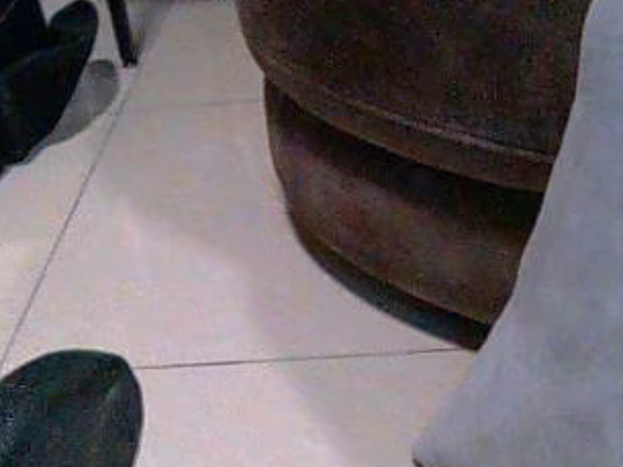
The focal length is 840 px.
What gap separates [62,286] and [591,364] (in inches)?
23.99

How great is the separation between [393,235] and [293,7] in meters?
0.206

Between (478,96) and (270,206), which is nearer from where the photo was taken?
(478,96)

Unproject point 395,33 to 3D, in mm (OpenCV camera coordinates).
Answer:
(59, -139, 599)

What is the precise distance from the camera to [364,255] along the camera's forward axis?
78.3cm

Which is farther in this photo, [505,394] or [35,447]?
[505,394]

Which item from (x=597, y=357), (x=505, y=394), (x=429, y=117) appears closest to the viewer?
(x=597, y=357)

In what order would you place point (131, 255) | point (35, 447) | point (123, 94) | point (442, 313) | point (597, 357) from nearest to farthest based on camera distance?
point (35, 447)
point (597, 357)
point (442, 313)
point (131, 255)
point (123, 94)

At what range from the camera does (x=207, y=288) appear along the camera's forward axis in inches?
33.89

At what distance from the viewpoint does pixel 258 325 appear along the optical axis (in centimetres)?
80.0

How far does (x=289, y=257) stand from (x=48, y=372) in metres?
0.807

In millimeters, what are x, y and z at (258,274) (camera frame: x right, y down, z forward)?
(-55, 44, 873)

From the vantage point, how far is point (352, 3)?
61.6cm

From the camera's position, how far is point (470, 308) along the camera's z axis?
0.710 m

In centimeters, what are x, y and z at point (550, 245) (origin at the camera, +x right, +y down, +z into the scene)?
(13.5, 0.8, 47.1)

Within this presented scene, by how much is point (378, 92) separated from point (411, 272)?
0.175m

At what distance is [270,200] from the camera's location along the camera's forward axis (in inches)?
39.16

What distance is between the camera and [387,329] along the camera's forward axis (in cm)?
77.6

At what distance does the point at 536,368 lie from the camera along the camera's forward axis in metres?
0.485

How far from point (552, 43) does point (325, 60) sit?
0.653 ft

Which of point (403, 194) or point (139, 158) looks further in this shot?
point (139, 158)

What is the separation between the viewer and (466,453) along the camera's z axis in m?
0.564

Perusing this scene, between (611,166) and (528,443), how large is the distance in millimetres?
180
